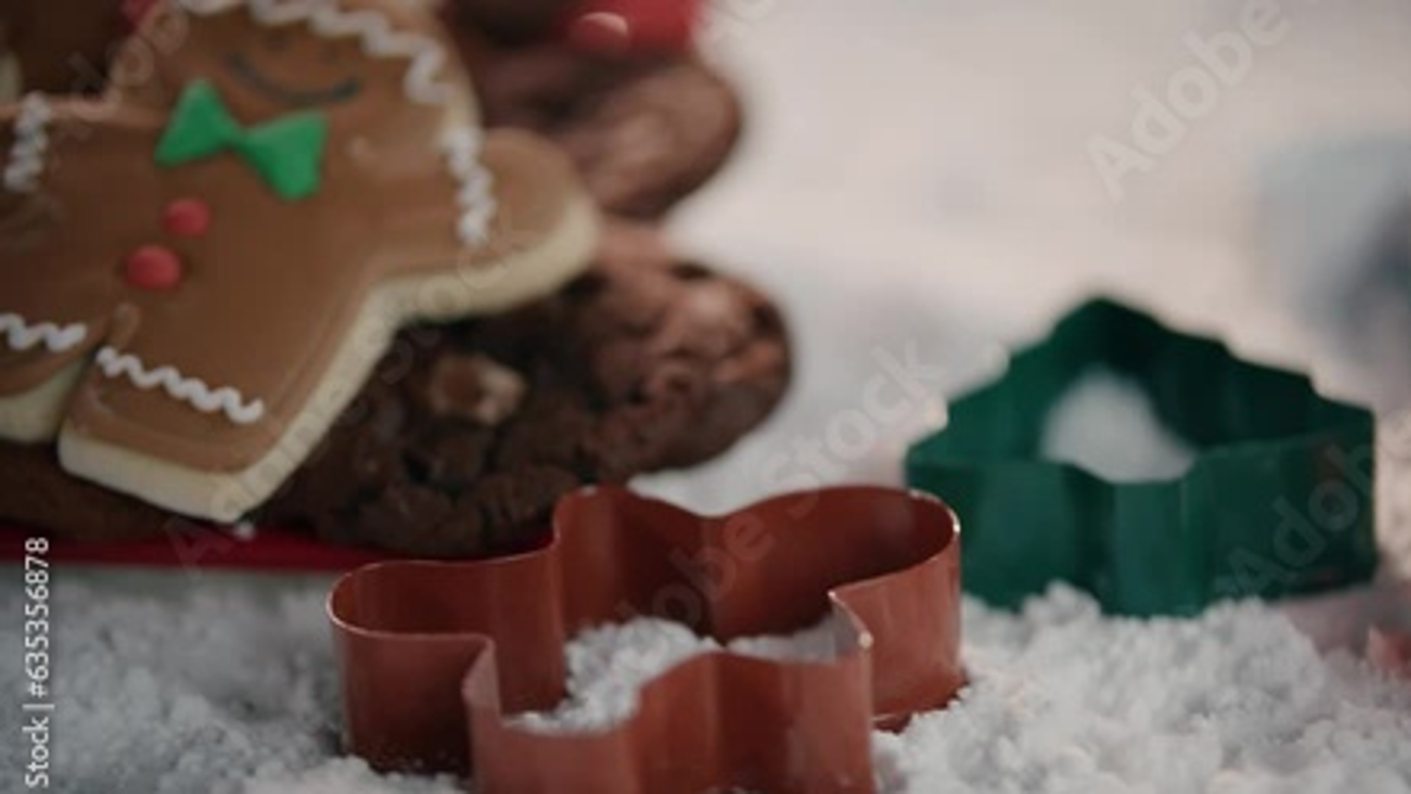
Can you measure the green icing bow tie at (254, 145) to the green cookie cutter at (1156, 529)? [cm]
14.0 centimeters
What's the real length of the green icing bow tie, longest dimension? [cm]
2.3 centimeters
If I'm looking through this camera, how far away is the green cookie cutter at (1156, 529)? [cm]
46.6 centimeters
